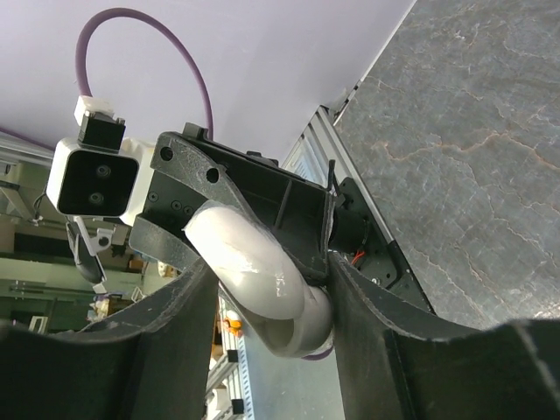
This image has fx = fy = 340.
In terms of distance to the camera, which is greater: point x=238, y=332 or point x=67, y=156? point x=238, y=332
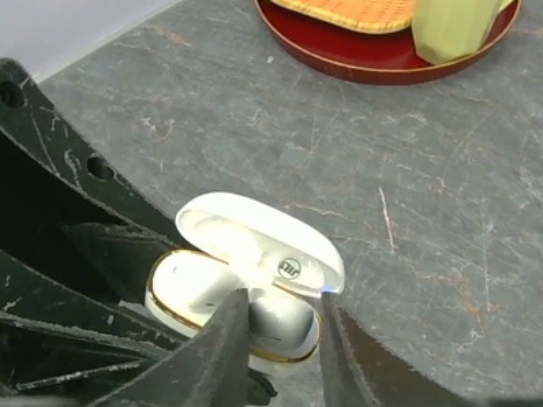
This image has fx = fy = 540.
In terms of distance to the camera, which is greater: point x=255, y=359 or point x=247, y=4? point x=247, y=4
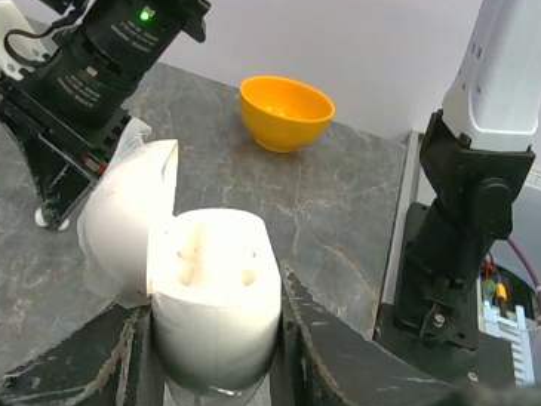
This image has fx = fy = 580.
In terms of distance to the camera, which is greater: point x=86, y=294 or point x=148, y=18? point x=86, y=294
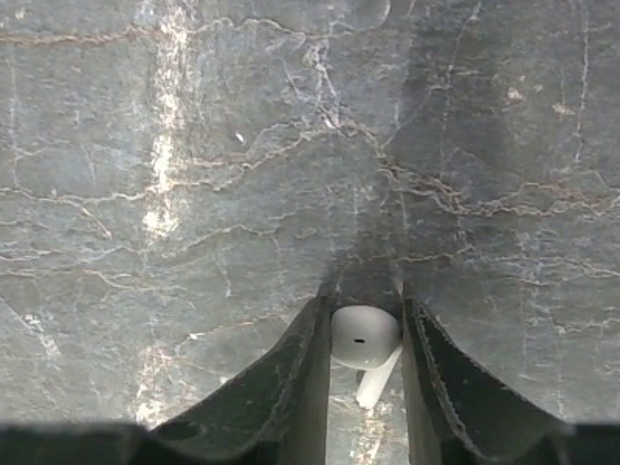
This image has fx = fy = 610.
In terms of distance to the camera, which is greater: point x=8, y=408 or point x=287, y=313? point x=8, y=408
